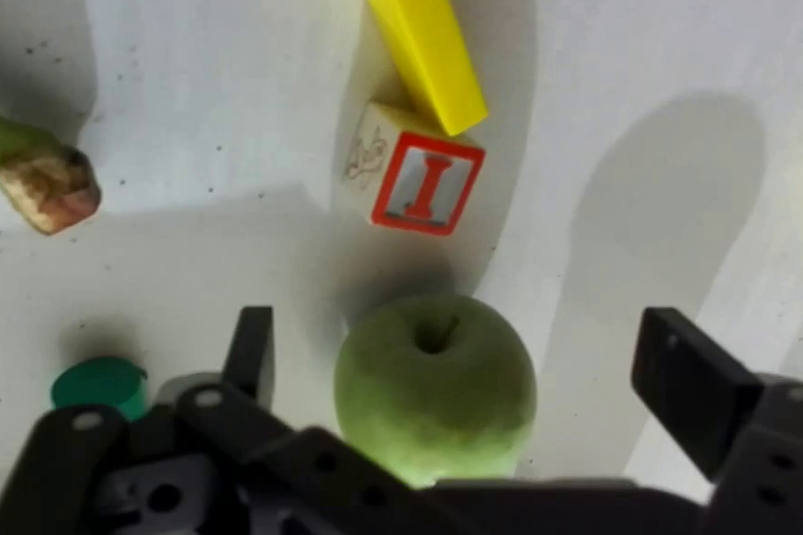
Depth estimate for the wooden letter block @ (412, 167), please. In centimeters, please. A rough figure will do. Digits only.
20
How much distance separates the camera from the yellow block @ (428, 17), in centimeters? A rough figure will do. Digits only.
18
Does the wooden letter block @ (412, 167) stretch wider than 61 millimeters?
No.
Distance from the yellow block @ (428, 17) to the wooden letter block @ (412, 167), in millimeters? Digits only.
42
